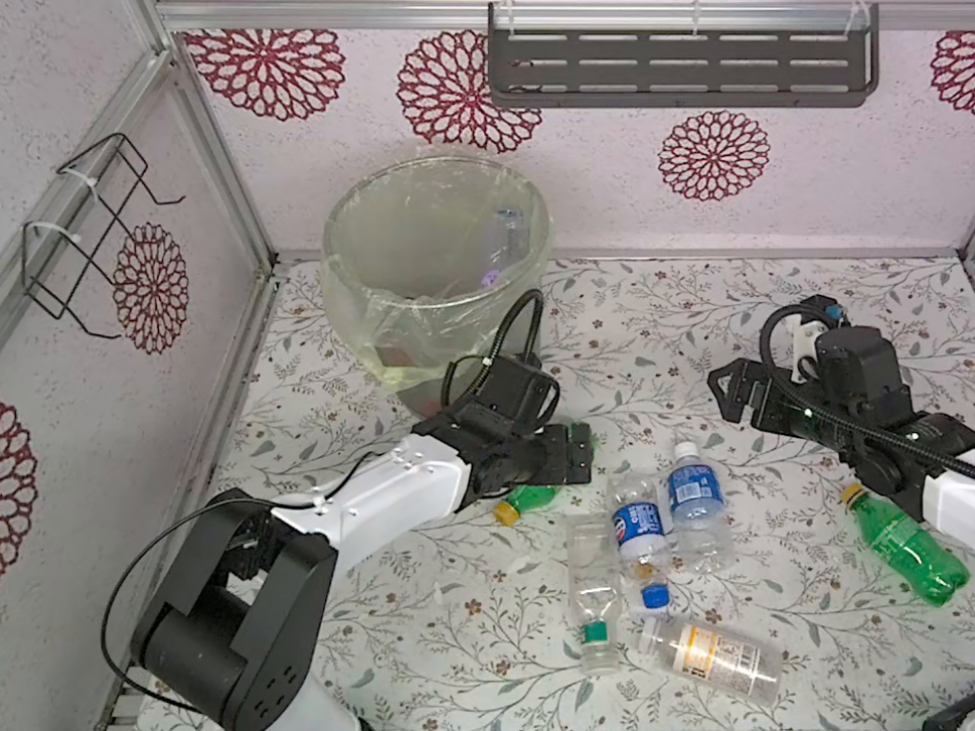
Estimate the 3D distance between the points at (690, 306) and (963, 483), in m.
0.64
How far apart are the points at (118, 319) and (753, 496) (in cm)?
81.3
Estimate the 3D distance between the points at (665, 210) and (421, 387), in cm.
53.5
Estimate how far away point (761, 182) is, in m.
1.19
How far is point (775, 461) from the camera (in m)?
1.00
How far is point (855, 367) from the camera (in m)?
0.64
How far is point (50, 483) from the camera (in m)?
0.79
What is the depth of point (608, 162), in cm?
114.8
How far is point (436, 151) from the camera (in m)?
0.96
